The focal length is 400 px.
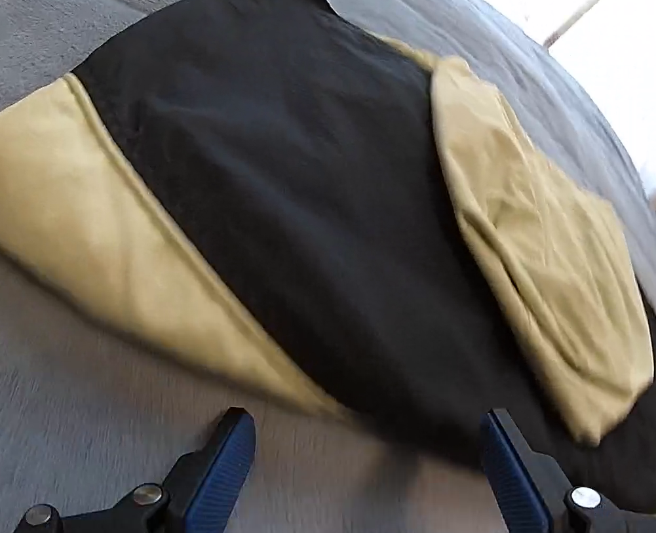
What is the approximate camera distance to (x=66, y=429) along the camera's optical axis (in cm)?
8.0

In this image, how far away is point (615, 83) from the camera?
0.976m

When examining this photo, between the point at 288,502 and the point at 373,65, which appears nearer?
the point at 288,502

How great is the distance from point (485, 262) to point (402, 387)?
3.02 inches

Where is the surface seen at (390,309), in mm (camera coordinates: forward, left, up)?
(142, -22, -15)

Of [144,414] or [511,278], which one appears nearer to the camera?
[144,414]

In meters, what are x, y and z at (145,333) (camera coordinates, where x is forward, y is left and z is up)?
(0.102, 0.051, -0.017)

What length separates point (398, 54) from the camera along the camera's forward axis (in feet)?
0.918

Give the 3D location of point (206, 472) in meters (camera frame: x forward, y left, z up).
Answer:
(0.077, 0.028, -0.044)

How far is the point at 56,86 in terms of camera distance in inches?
4.33

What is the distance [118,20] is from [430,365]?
0.236 metres

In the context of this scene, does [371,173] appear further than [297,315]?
Yes

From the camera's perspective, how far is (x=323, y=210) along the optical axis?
154mm

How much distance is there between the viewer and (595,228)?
0.294m

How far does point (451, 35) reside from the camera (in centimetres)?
46.3

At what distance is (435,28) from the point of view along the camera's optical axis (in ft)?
1.457

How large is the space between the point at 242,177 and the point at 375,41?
0.690 ft

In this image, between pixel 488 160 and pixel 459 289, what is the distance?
94mm

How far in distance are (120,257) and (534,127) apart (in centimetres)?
51.0

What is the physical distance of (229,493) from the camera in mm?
83

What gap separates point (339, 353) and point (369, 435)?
0.100 ft

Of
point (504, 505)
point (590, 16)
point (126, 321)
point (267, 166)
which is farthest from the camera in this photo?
point (590, 16)

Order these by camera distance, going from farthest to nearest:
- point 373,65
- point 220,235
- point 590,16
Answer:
point 590,16 → point 373,65 → point 220,235
